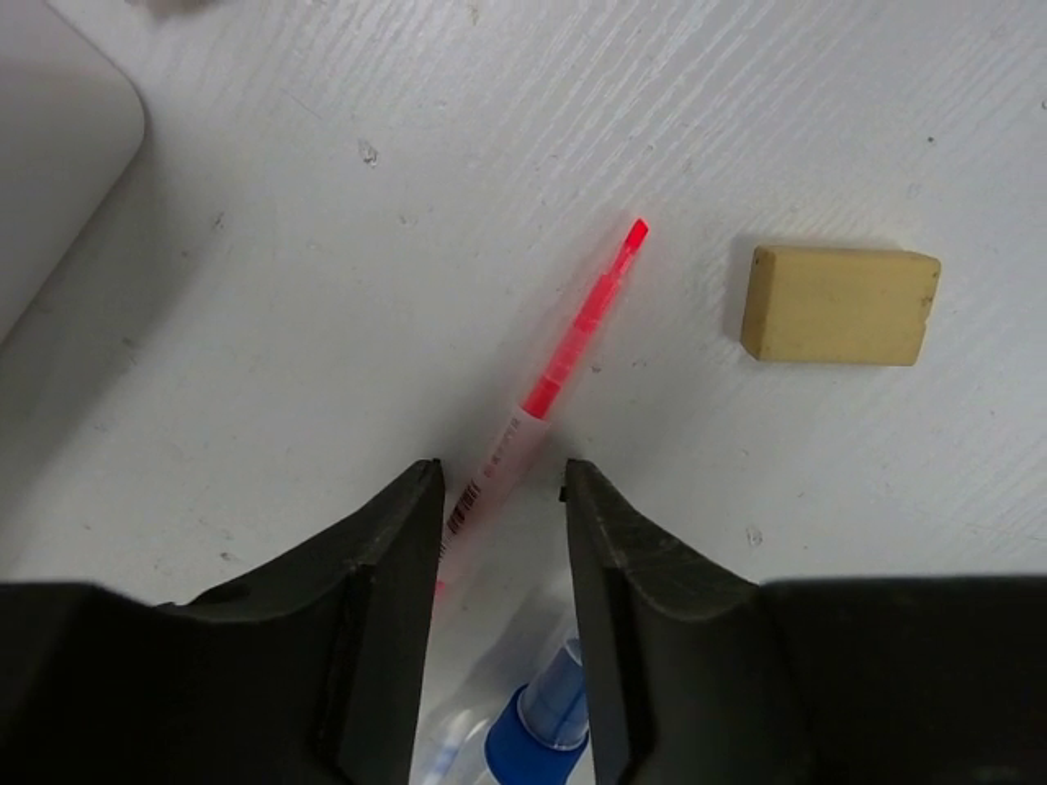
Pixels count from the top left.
### If the tan eraser cube at 823,303 were nudged slightly leftward in the image, would it get farther sideways from the marker at 514,450?
No

### Suppose a robot drags the tan eraser cube at 823,303 a little to the left. Relative to the image, is that toward the centre or away from the centre?
Toward the centre

### Scanning upward from the bottom edge of the image, which of the tan eraser cube at 823,303 or the marker at 514,450 do you hit last?
The tan eraser cube

### Which is safer from a crop that removes the bottom part of the photo, the marker at 514,450 or the tan eraser cube at 823,303?
The tan eraser cube

